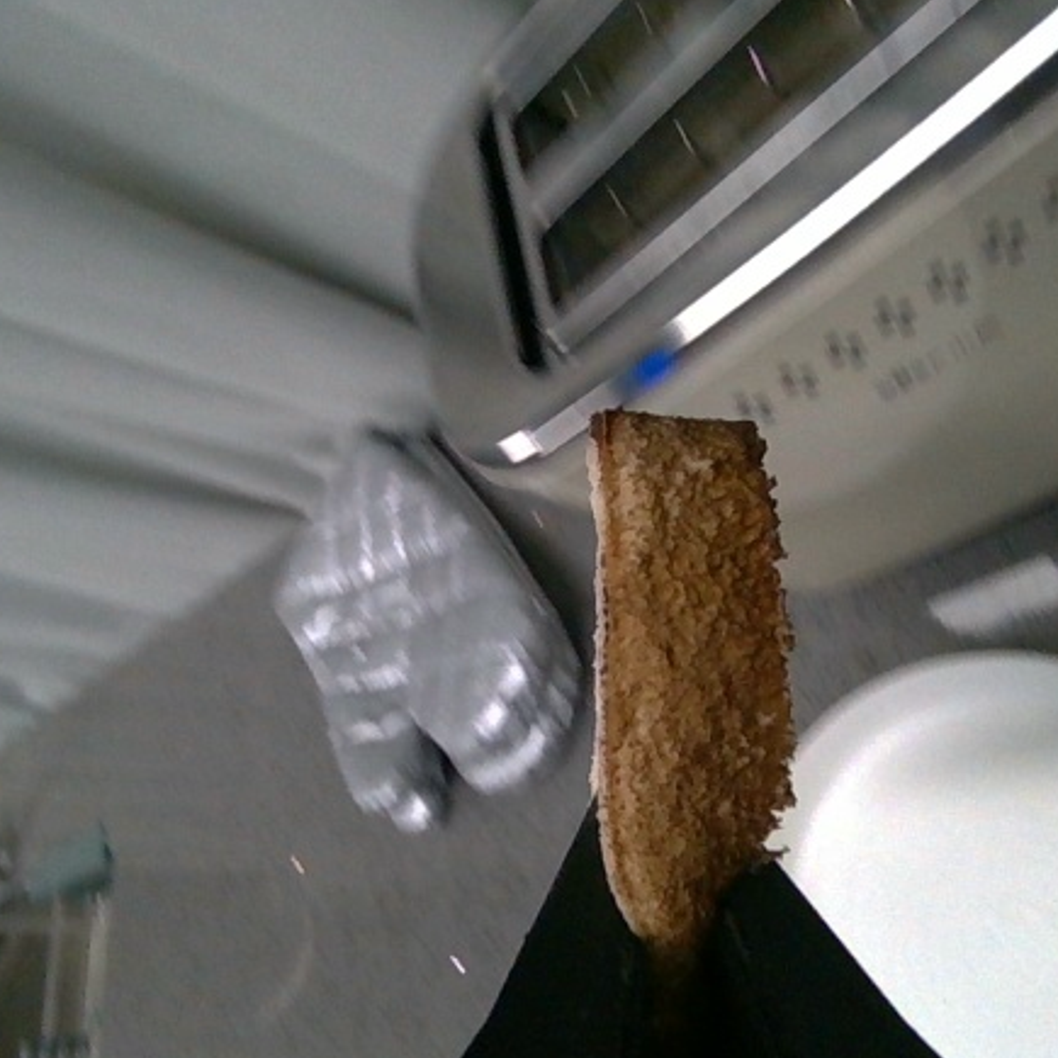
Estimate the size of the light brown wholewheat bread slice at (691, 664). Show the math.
Actual span ≈ 4.5 cm
Edge pixels: (688, 420), (696, 950)
Apparent span = √((696 − 688)² + (950 − 420)²) = 530 px
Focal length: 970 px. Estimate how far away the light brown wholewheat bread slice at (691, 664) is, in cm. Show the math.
Distance from the camera = focal length × actual span ÷ apparent span = 970 × 4.5 ÷ 530 = 8.2 cm
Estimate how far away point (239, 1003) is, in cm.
64.2
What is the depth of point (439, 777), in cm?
52.2
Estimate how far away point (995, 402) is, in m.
0.257
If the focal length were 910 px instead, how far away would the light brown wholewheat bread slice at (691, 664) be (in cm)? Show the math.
Distance from the camera = focal length × actual span ÷ apparent span = 910 × 4.5 ÷ 530 = 7.7 cm
